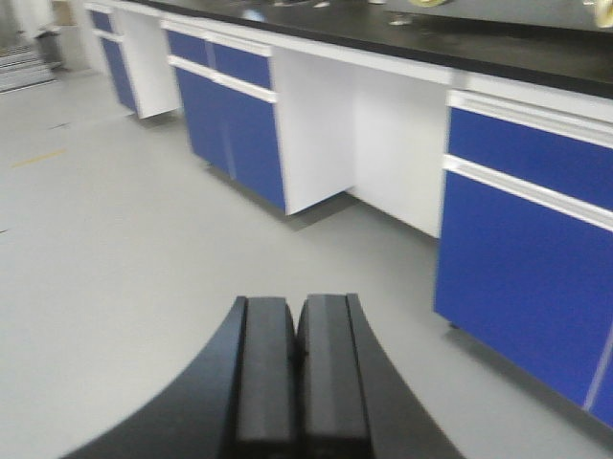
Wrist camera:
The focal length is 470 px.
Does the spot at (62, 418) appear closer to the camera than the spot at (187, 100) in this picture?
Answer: Yep
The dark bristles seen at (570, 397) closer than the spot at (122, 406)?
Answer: Can't see any dark bristles
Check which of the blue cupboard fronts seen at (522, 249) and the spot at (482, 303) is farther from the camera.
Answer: The spot at (482, 303)
